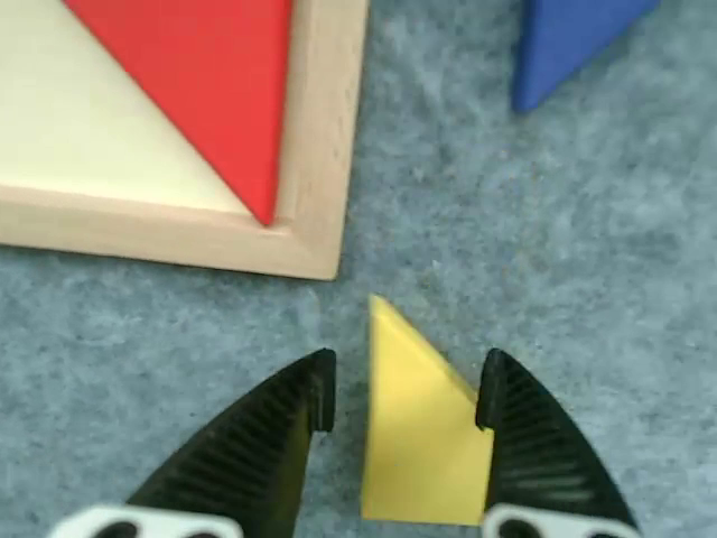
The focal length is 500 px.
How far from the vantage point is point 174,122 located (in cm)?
9.0

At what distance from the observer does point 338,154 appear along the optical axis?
0.10m

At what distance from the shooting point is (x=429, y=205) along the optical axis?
0.358 feet

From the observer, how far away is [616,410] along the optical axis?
5.40 inches

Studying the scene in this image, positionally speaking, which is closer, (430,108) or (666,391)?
(430,108)

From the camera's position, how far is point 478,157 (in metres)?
0.10

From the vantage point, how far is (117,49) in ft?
0.28

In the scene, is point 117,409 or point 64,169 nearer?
point 64,169

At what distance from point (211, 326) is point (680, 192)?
11.0 cm

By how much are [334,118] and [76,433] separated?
0.11 metres

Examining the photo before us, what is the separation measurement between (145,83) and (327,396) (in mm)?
71

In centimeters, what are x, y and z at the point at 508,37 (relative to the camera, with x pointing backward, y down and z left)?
(-9.4, -4.3, -2.5)

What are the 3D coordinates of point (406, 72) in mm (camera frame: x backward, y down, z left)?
(-96, -38, -7)

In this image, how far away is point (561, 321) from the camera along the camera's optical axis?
0.405 ft

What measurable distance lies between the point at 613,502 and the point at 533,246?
0.05 meters

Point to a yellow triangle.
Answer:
[420, 443]

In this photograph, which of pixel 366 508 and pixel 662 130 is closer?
pixel 662 130

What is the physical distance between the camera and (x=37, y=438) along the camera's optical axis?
0.448 feet
